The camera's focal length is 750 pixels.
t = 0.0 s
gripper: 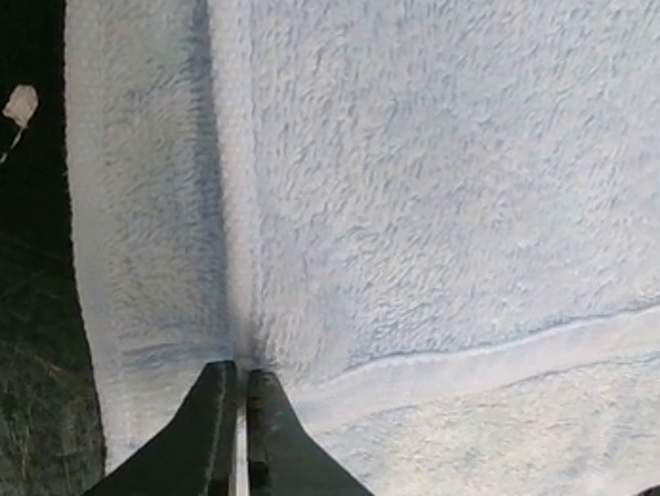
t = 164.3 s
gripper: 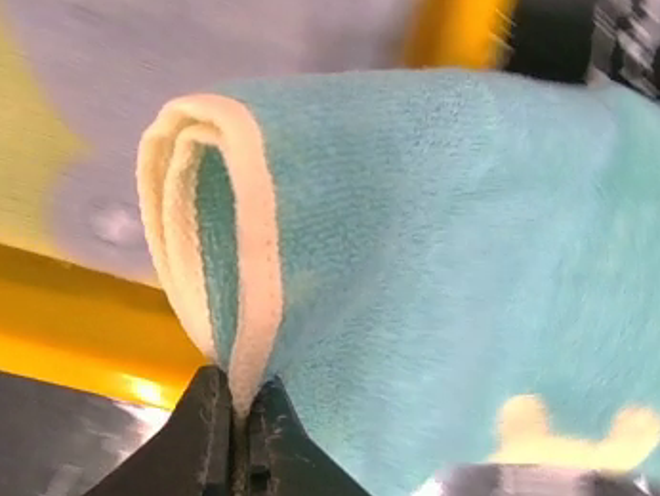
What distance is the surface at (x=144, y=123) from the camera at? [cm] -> 23.1
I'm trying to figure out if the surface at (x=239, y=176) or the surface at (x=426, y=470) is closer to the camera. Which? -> surface at (x=239, y=176)
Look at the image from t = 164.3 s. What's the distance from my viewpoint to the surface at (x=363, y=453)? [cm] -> 15.7
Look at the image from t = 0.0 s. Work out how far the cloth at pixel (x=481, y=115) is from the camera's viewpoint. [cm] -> 15.0
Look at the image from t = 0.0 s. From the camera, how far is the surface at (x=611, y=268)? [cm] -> 18.4
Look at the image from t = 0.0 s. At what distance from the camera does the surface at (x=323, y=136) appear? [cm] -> 13.9
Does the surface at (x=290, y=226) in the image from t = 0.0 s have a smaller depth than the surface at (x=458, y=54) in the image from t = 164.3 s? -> yes
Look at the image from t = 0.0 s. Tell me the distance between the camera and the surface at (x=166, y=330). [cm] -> 14.9
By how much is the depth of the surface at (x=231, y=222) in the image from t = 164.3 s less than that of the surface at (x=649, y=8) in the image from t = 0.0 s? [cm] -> 3.1
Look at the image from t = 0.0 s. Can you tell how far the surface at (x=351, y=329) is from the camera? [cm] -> 16.4
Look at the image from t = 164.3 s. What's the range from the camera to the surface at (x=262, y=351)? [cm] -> 12.3
